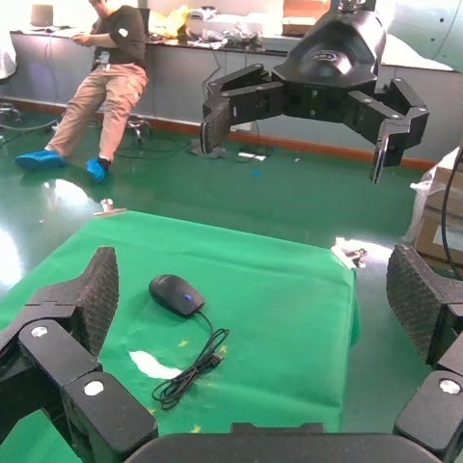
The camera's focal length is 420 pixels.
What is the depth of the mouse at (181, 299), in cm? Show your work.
Real size ≈ 9.6 cm
Edges: (155, 277), (196, 312)
Size in the image = sqrt((196 - 155)^2 + (312 - 277)^2) = 54 px
Distance from the camera = focal length * real size / size in the image = 420 * 9.6 / 54 = 74.7 cm
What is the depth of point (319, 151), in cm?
334.9
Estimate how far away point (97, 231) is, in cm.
91.5
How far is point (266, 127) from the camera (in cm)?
345.8
